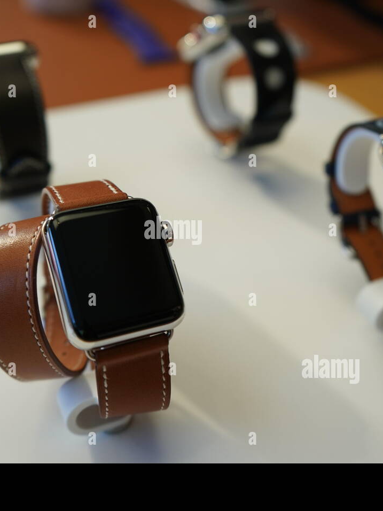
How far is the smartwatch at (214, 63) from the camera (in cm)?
31.7
